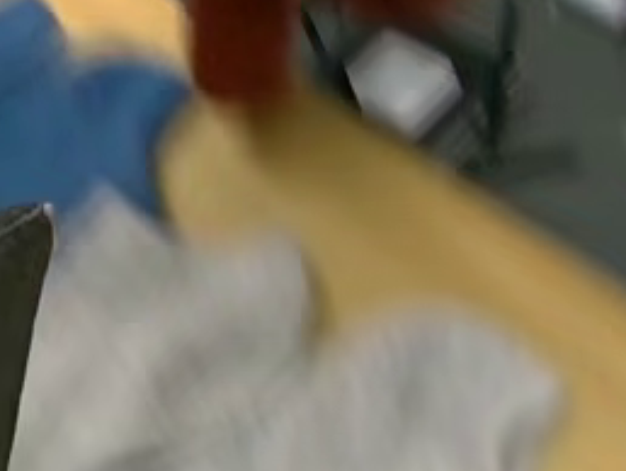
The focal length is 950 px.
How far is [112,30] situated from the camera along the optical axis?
15.83 inches

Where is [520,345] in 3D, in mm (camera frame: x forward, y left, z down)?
(294, -63, 33)

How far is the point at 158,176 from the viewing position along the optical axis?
13.71 inches

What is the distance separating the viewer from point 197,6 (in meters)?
0.296

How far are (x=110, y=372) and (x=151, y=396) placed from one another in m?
0.017

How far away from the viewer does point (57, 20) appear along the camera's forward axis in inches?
15.47

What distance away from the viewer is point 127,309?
31.4cm

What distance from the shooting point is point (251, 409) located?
0.951ft

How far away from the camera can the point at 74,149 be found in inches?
13.74

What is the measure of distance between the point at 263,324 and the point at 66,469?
0.236 feet

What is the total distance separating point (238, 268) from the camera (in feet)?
1.041

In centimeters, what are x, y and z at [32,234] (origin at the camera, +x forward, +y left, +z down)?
(9.9, 2.9, 0.0)

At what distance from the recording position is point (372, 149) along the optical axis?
34.8 cm

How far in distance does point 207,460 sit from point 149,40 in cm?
18.9

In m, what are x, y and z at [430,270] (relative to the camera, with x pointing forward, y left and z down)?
(0.315, -0.039, 0.011)

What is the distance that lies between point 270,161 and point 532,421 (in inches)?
5.18

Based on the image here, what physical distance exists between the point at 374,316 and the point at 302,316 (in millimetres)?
23
